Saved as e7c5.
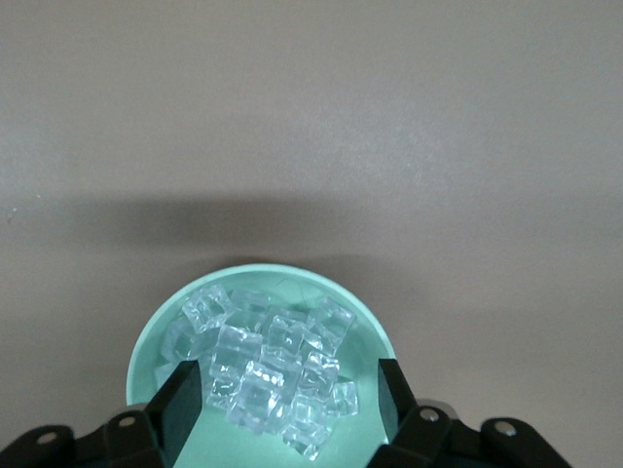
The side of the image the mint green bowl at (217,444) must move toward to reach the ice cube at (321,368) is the right.
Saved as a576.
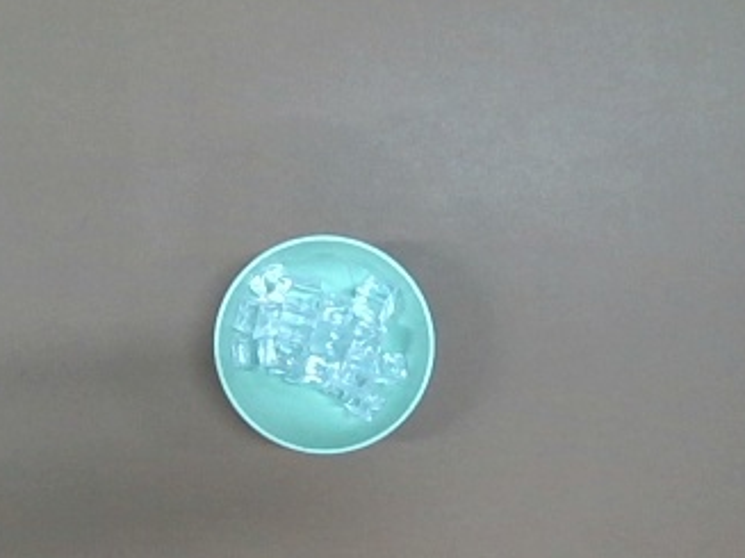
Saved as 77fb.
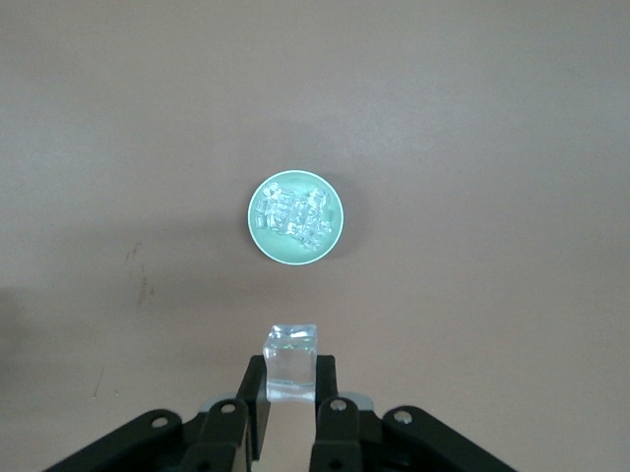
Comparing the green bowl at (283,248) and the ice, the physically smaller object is the ice.
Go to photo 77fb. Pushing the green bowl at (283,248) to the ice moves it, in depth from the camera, closer
